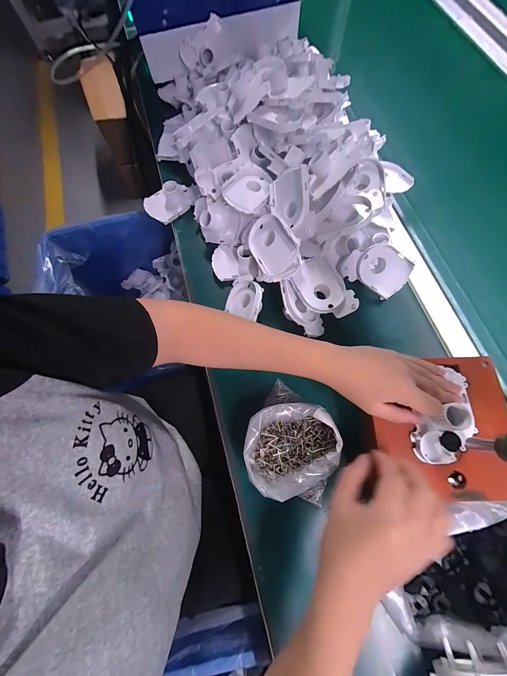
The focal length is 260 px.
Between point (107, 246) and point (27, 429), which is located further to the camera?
point (107, 246)

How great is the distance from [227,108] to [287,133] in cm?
13.6

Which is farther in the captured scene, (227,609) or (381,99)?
(381,99)

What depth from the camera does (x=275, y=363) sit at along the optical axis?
1.027 feet

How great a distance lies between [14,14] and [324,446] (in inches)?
100.46

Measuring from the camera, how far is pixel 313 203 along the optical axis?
0.355m

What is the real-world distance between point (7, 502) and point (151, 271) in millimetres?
710

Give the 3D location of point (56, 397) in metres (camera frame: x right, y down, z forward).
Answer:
(-0.161, 0.048, 0.212)

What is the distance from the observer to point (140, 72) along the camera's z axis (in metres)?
0.606

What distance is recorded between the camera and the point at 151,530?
0.901 ft

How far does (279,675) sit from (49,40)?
2587mm

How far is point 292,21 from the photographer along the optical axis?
505mm

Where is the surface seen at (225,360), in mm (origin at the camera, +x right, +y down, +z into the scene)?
(-35, 28, 323)

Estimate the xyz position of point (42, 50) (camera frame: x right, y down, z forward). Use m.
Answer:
(-1.248, -1.696, 1.531)

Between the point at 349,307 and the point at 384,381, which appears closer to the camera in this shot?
the point at 384,381

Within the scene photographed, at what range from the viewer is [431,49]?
965 mm

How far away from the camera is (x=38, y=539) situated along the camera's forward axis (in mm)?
189

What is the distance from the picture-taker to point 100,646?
0.182 meters

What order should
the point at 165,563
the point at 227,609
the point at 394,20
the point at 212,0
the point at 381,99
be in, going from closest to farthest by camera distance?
the point at 165,563 → the point at 227,609 → the point at 212,0 → the point at 394,20 → the point at 381,99

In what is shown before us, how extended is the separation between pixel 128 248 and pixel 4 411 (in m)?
0.630

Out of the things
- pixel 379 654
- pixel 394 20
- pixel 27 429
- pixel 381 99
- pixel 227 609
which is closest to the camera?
pixel 27 429

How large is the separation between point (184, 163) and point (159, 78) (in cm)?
27.0

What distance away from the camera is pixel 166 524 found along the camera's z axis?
0.962ft
